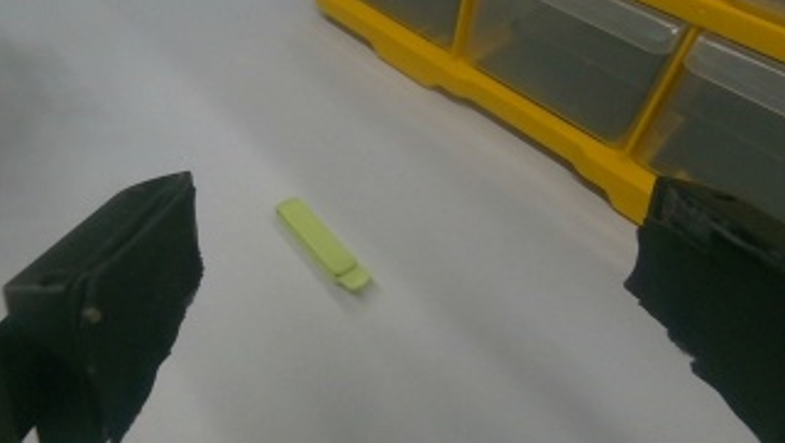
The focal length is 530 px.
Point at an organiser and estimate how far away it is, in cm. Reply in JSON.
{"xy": [568, 42], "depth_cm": 28.1}
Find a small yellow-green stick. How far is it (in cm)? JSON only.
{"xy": [324, 243], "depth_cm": 25.9}
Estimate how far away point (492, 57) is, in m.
0.33
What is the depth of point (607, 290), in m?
0.26
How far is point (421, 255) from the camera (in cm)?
26.8
